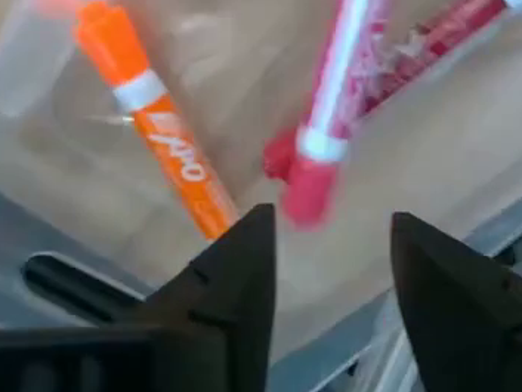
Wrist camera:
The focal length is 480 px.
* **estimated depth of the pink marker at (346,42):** 0.158m
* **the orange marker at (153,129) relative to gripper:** Left 0.061m, up 0.002m and forward 0.070m
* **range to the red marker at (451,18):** 0.165m
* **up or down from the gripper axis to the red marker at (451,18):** Up
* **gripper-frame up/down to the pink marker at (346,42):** Up 0.034m
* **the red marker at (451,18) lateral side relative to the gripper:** Right
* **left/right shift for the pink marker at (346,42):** Right 0.007m
